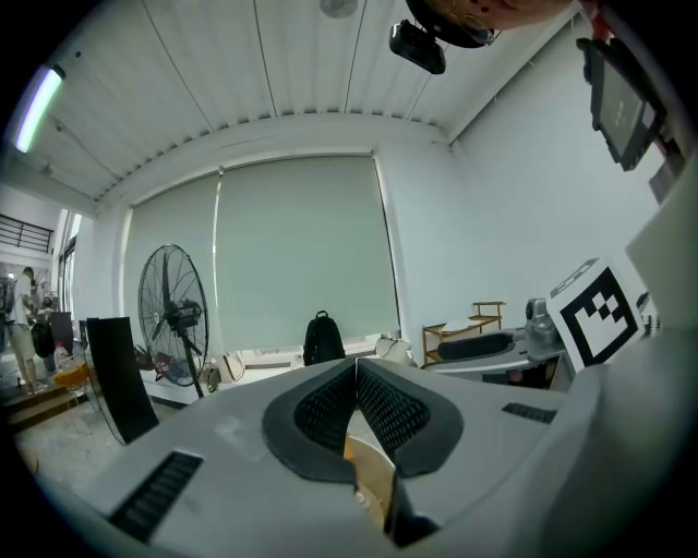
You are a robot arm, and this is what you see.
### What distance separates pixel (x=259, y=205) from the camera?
133.6 centimetres

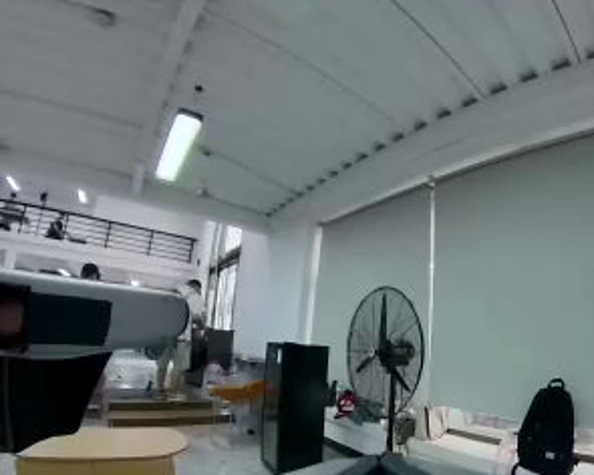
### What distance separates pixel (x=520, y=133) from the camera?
169.2 centimetres

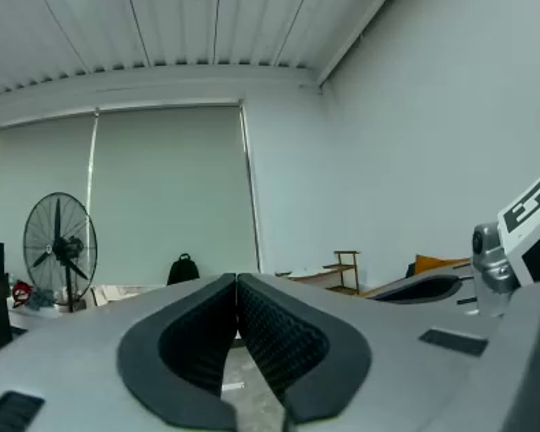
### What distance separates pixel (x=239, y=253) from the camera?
196.6 centimetres

